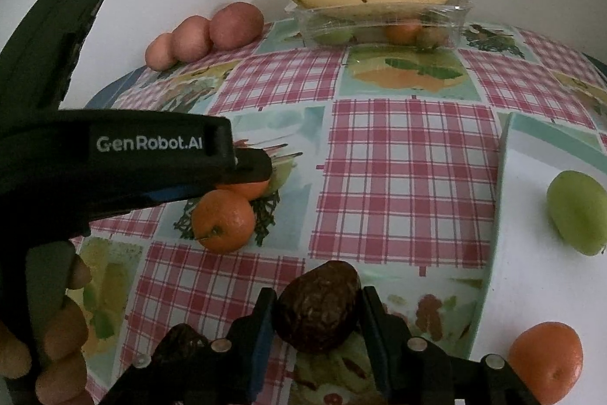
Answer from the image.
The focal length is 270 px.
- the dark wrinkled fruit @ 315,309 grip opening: 3 cm
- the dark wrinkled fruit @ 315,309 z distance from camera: 10 cm
